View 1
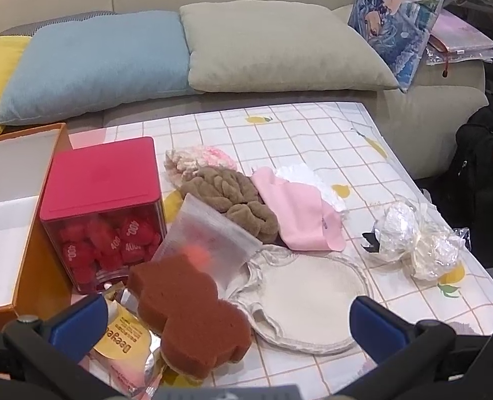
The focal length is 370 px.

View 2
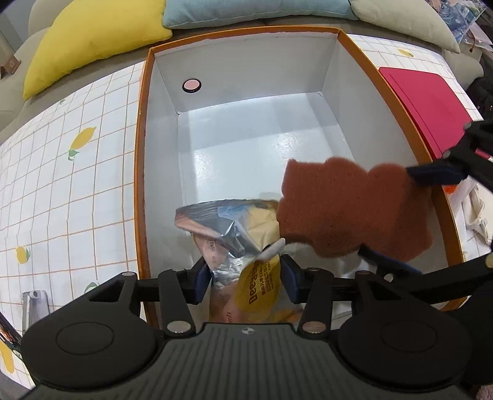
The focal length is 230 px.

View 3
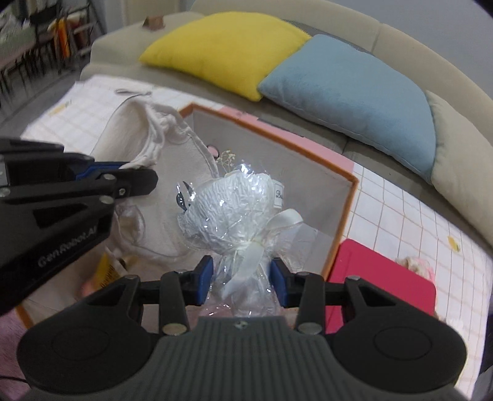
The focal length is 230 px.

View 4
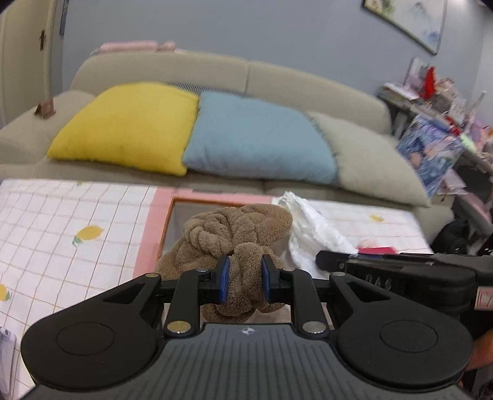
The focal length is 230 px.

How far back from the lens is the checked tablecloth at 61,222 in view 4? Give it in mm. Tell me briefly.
344 mm or so.
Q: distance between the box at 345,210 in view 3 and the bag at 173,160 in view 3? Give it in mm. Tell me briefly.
Somewhere around 155 mm.
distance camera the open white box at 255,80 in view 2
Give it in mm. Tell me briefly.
I'd estimate 260 mm.
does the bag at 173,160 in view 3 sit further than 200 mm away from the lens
no
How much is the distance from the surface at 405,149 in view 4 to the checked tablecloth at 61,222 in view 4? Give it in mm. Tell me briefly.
They're about 1253 mm apart.
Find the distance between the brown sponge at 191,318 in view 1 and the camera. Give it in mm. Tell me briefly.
It's about 305 mm away.
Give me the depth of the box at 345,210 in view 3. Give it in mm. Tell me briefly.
Roughly 200 mm from the viewpoint.
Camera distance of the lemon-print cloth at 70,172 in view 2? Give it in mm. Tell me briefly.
Its depth is about 272 mm.
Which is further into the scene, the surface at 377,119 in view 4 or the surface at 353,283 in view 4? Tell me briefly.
The more distant is the surface at 377,119 in view 4.
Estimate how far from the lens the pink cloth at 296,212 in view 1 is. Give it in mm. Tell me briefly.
About 450 mm from the camera.
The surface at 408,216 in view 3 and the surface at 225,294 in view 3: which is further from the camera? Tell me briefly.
The surface at 408,216 in view 3 is farther.
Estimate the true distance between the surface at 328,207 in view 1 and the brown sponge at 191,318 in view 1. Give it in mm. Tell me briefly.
About 230 mm, straight-line.
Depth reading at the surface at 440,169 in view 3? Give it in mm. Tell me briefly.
Approximately 341 mm.
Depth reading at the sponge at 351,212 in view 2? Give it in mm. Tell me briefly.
It's 142 mm away.
